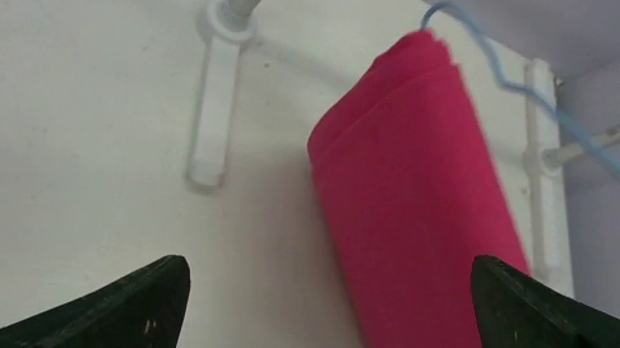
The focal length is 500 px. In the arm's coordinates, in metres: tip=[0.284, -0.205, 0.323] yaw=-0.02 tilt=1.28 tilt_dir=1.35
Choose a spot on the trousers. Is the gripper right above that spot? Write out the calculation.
Trousers: at (416, 218)
Spot straight below the gripper: (122, 340)
Offset right in the picture: about 0.148 m
Offset up in the picture: about 0.077 m
Picture right, in the arm's axes = (cos(yaw), sin(yaw)) = (cos(-0.02), sin(-0.02)) = (1.000, -0.020)
Picture up, in the arm's axes = (-sin(yaw), cos(yaw)) = (0.020, 1.000)
Move = offset right * picture right + offset up * picture up = 0.148 * (1.000, -0.020) + 0.077 * (0.020, 1.000) = (0.150, 0.074) m
Target = tip + move = (0.284, -0.205) + (0.150, 0.074) = (0.434, -0.131) m
Length of the move = sqrt(0.150^2 + 0.074^2) = 0.167 m
Lined up (within 0.02 m)? 0.167 >= 0.02, so no
